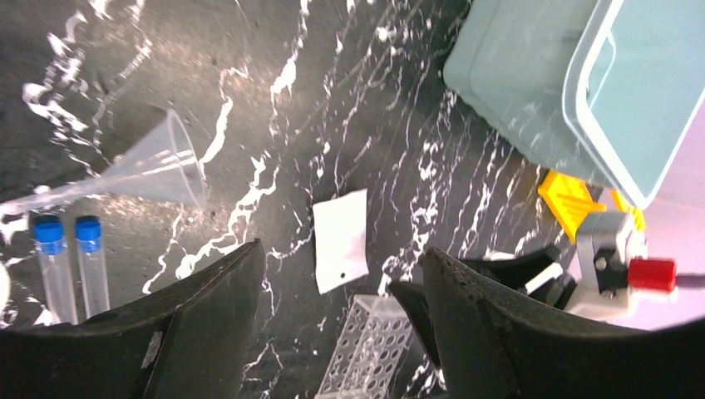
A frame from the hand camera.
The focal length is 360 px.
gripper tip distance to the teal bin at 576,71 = 20.6 cm
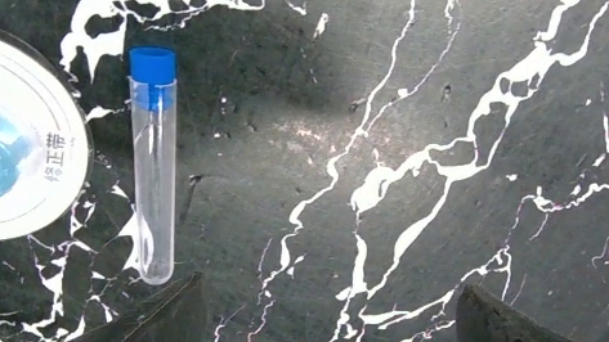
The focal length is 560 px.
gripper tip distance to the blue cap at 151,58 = 8.3 cm
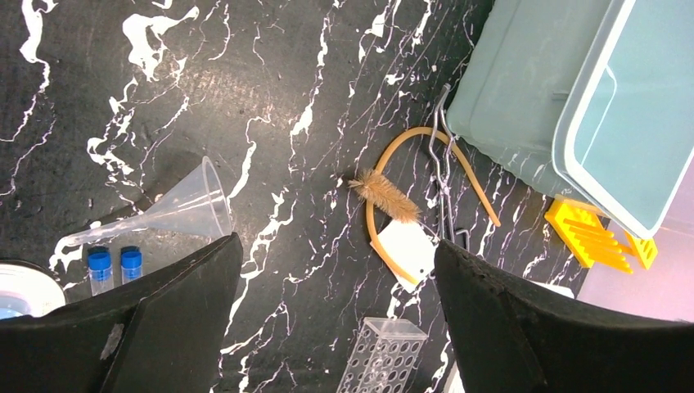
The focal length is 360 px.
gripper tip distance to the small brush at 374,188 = 18.0 cm
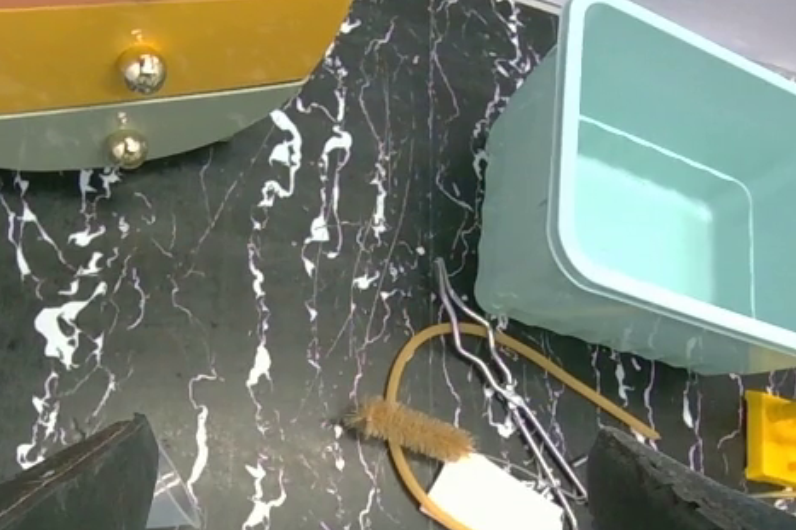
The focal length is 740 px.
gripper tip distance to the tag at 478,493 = 39.0 cm
